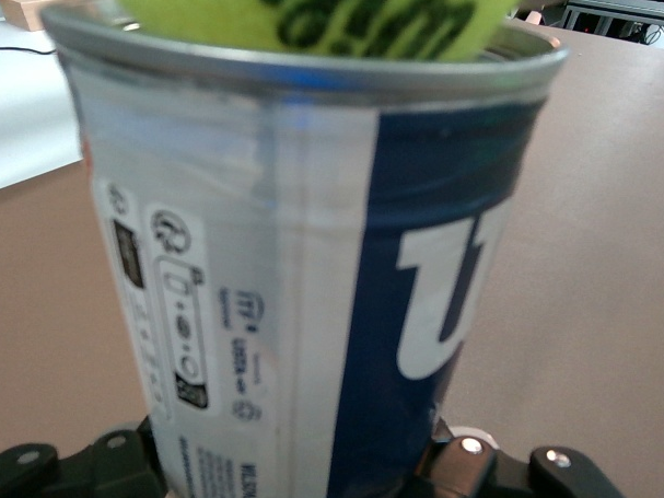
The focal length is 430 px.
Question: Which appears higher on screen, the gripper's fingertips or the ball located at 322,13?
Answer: The ball located at 322,13 is higher in the image.

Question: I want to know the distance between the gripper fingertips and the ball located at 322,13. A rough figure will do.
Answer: 6 inches away.

